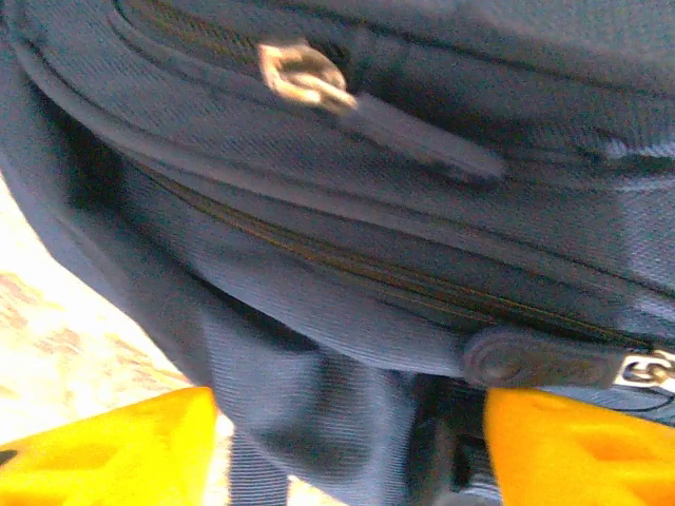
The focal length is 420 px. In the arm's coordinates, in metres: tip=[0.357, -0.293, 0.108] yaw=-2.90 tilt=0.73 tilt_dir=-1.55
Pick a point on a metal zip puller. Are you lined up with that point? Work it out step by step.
Metal zip puller: pixel (301, 76)
Where the gripper would land if it went straight down: (344, 406)
Offset right in the picture ≈ -0.015 m
Offset up in the picture ≈ 0.057 m
Picture right, in the arm's axes = (cos(yaw), sin(yaw)) = (cos(-2.90), sin(-2.90)) = (-0.971, -0.239)
Picture up, in the arm's axes = (-sin(yaw), cos(yaw)) = (0.239, -0.971)
Move = offset right * picture right + offset up * picture up = -0.015 * (-0.971, -0.239) + 0.057 * (0.239, -0.971) = (0.028, -0.052) m
Target = tip + move = (0.357, -0.293) + (0.028, -0.052) = (0.385, -0.345) m
Distance to move = sqrt(0.028^2 + (-0.052)^2) = 0.059 m
Lined up (within 0.02 m)? 0.059 >= 0.02, so no
